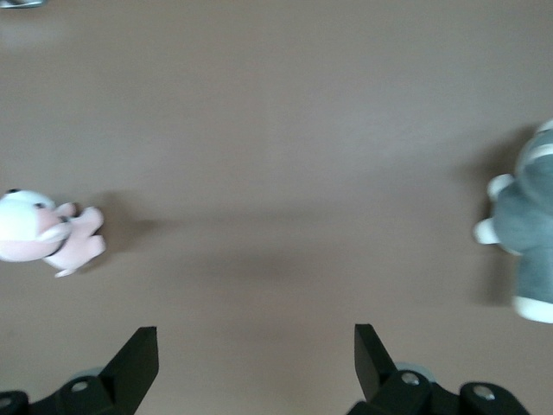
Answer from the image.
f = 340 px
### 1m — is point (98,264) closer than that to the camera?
Yes.

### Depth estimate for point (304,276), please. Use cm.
59.5

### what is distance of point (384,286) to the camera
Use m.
0.575

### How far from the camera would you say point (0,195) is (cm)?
67.2

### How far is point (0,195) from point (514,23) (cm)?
96.7

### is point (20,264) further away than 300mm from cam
Yes.

